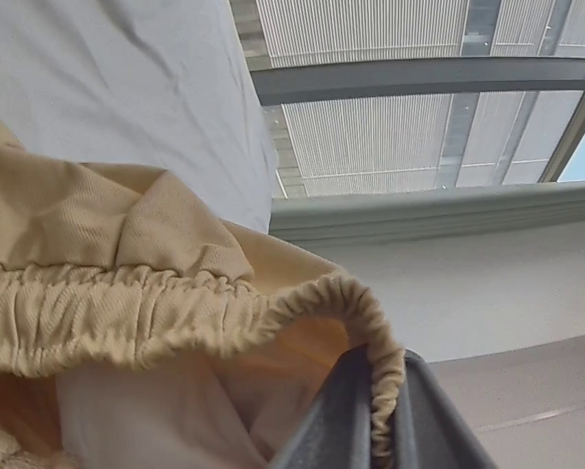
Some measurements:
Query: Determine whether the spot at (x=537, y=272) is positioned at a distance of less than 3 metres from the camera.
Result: yep
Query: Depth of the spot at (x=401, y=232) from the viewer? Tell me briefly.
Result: 2.01 metres or so.
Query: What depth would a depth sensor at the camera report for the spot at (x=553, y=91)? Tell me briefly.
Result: 1.24 metres.
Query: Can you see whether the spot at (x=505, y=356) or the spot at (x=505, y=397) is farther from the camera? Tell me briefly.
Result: Probably the spot at (x=505, y=397).
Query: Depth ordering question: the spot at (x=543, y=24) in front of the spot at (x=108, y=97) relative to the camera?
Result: nope
